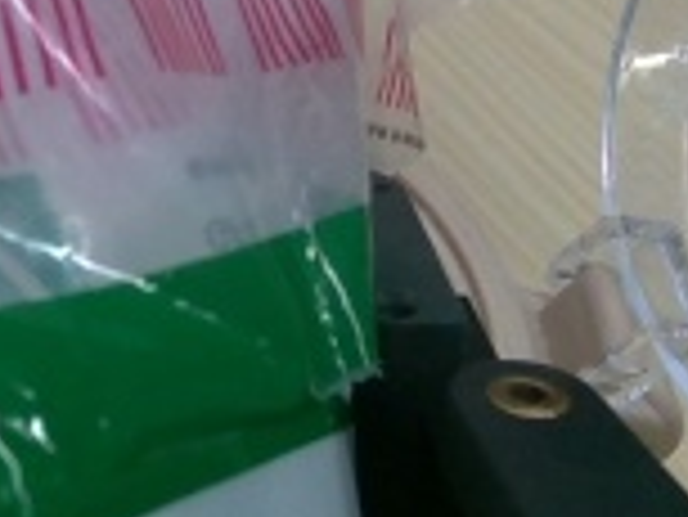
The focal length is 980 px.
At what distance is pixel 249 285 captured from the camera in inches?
3.03

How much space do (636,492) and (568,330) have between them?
1.92 inches

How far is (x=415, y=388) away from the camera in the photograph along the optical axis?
0.264 ft

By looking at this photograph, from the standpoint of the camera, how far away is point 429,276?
0.299 feet

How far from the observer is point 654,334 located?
117 mm

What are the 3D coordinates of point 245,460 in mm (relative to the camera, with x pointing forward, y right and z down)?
(73, -8, 15)

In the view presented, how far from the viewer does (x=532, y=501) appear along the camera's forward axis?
0.06 m

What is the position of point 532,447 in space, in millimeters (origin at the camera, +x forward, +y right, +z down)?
(69, 12, 13)

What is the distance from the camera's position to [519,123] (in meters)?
0.29

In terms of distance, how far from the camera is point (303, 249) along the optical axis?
0.267ft

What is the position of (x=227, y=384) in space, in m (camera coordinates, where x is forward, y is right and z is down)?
(0.074, -0.009, 0.009)

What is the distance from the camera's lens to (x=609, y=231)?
0.403ft

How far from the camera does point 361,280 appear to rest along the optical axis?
0.275 ft
